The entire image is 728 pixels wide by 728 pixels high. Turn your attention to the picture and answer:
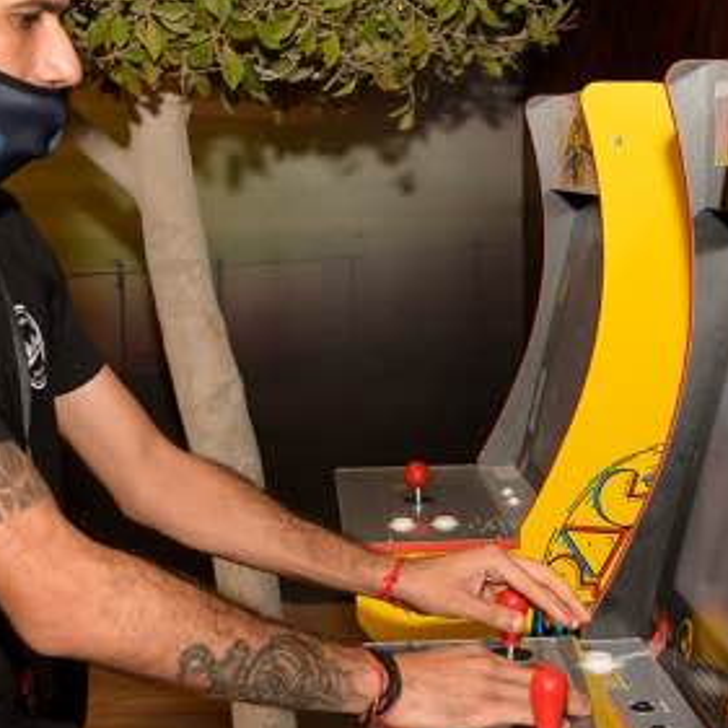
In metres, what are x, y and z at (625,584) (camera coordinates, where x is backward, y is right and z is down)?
(-1.85, 0.30, 0.25)

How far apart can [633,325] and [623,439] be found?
159 mm

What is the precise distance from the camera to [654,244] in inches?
90.8

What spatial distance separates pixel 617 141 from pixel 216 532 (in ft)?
2.70

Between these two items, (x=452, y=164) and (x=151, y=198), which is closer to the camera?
(x=151, y=198)

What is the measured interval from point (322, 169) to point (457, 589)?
339 cm

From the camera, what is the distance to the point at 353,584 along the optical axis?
190cm

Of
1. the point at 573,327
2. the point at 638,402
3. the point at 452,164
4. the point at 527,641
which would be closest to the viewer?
the point at 527,641

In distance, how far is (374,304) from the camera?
5.18 meters

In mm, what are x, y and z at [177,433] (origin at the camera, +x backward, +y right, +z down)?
(-5271, -599, 225)

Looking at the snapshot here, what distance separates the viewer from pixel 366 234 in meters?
5.14

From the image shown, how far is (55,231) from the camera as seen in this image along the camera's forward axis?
5.09 metres

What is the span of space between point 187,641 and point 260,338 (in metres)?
3.79

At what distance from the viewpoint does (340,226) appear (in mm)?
5134

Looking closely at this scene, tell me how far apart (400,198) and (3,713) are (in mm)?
3762

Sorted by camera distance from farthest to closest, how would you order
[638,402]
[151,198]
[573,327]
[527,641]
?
[151,198], [573,327], [638,402], [527,641]

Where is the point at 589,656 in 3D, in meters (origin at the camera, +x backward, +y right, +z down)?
(-1.77, 0.24, 0.32)

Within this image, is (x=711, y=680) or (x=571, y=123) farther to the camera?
(x=571, y=123)

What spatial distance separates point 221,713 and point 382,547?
8.28 ft

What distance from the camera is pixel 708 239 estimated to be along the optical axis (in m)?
1.85

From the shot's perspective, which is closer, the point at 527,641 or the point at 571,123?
the point at 527,641

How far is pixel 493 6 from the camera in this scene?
10.4 ft

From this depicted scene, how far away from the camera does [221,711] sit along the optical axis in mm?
4639
